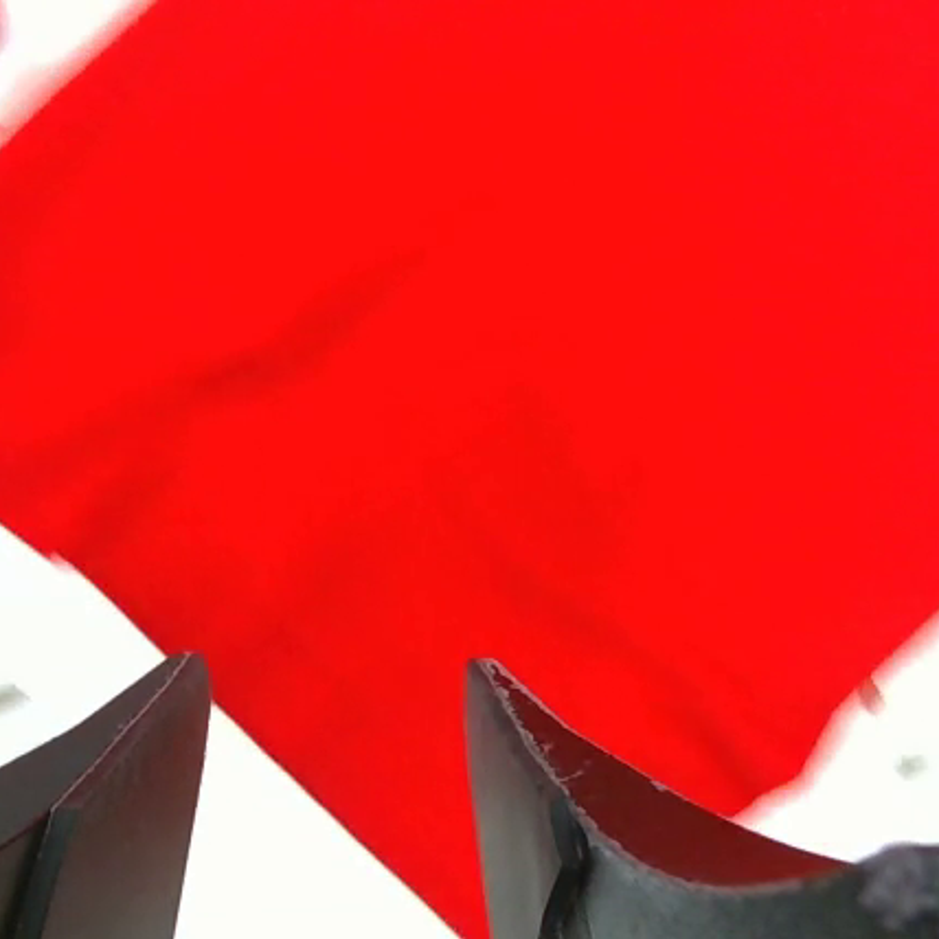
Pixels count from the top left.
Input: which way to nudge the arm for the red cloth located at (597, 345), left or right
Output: Right
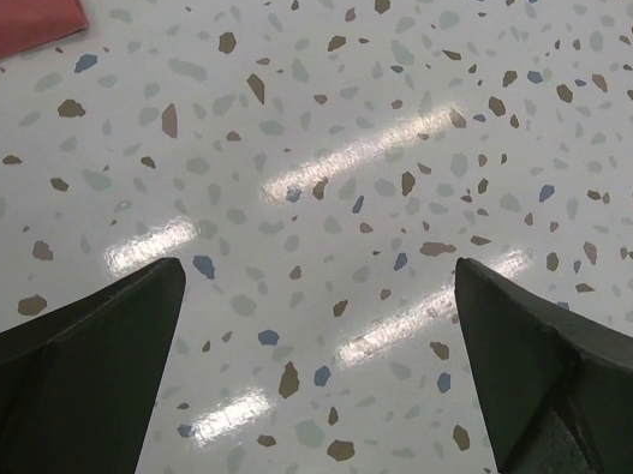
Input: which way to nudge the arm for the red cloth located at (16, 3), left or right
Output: Left
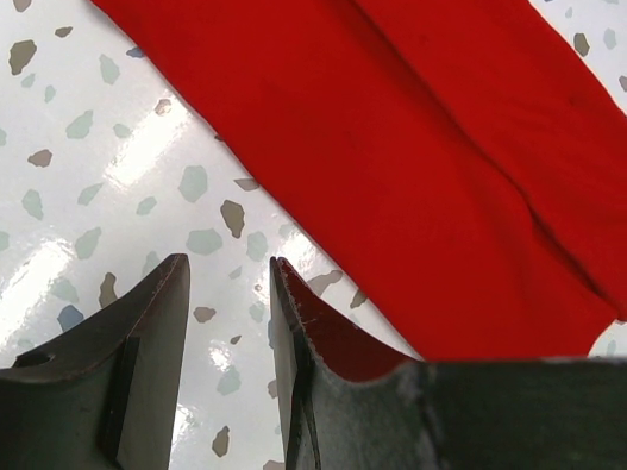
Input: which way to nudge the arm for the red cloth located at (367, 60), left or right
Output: Right
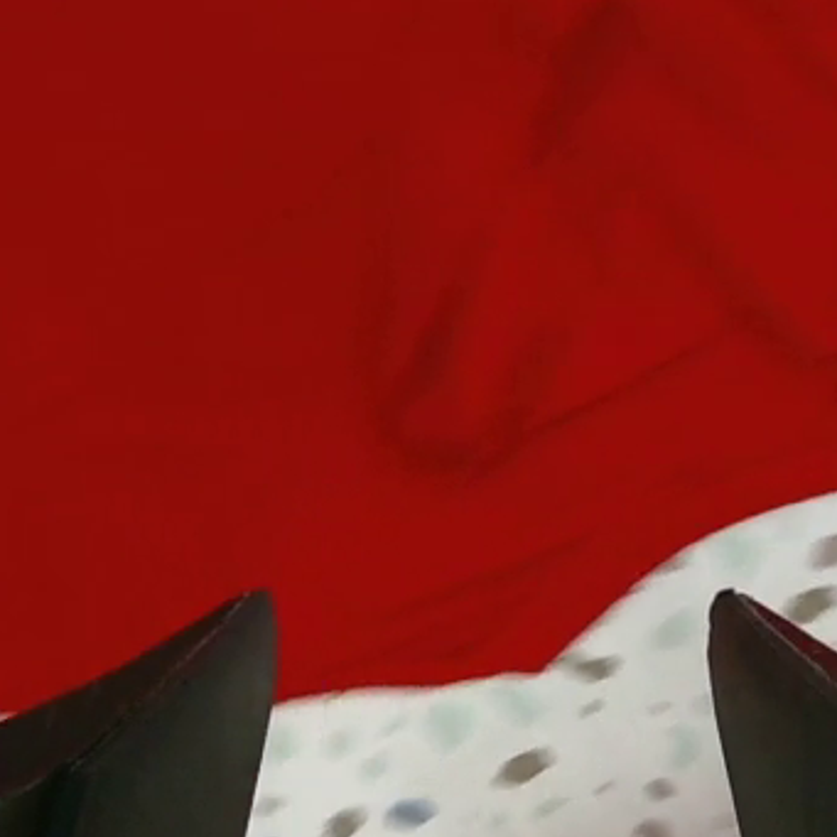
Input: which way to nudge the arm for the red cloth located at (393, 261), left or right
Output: Left
